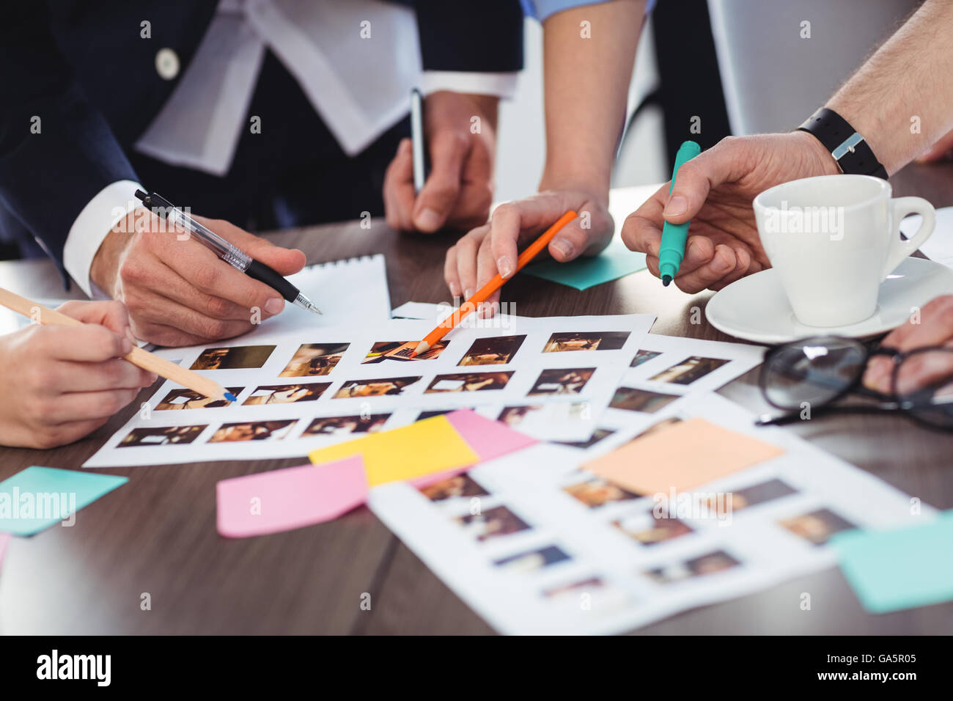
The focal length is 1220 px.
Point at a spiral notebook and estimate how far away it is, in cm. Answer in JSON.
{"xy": [336, 295], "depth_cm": 81.4}
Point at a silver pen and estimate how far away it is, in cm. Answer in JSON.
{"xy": [227, 251], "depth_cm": 75.3}
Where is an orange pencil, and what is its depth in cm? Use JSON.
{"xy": [491, 286], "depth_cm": 73.9}
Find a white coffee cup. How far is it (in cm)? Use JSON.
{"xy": [836, 243], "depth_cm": 62.2}
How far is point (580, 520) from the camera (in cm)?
53.2
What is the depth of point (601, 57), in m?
0.926
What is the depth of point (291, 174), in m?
1.078
